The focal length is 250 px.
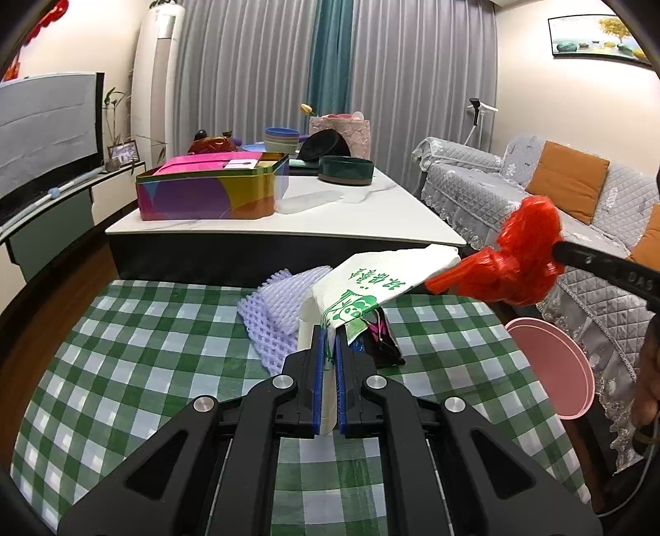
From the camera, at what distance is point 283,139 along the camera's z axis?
2.452 ft

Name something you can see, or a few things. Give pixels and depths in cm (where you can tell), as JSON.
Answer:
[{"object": "checked cloth", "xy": [123, 371], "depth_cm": 21.1}, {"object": "cup", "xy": [325, 342], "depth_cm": 11.0}, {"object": "foam net", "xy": [280, 313]}]

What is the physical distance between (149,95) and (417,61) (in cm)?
216.5

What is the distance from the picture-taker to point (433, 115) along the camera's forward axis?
1827mm

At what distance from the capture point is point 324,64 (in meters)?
1.53

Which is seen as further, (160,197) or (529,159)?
(529,159)

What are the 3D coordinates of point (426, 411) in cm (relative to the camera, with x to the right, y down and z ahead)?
(3.2, 4.7, 7.0)

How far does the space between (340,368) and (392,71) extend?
2350mm

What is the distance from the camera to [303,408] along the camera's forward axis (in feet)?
0.23

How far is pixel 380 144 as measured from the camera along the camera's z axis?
6.488ft

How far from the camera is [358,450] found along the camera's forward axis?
0.19 meters

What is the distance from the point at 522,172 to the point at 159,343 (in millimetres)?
2049

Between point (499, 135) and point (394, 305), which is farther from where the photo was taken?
point (499, 135)

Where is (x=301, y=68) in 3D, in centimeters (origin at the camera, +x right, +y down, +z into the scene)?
(-23.3, -162.3, 157.7)

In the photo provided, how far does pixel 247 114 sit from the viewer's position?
1749mm

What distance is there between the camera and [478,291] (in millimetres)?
194

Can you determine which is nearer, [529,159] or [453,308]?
[453,308]

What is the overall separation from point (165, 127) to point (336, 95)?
4.455ft
